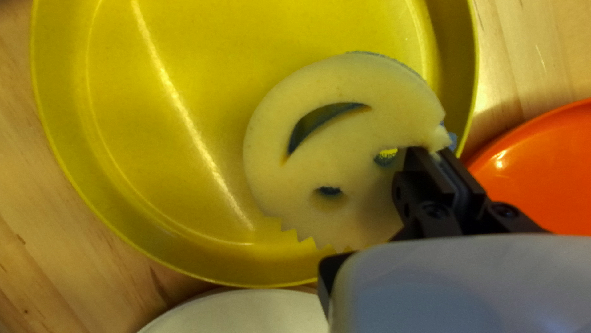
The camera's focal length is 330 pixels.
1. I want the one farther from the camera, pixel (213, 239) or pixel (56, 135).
Pixel (213, 239)
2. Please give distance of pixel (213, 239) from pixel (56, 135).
11.4 centimeters
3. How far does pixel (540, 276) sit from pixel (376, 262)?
3.3 centimeters
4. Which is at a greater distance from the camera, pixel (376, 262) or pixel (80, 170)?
Pixel (80, 170)
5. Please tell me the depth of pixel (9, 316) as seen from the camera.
24.3 centimeters
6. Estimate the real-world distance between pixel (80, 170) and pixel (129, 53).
7.6 centimeters
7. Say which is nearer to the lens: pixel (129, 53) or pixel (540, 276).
Pixel (540, 276)
